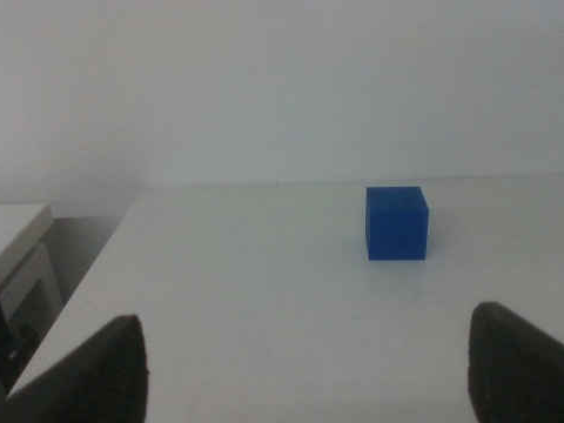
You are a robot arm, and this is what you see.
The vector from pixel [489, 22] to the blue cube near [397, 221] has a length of 25.2 centimetres.
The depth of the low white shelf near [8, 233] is 59.0 centimetres.
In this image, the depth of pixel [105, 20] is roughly 57.9 centimetres.
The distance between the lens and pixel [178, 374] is 37.3 centimetres.
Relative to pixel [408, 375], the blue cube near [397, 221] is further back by 11.0 centimetres.
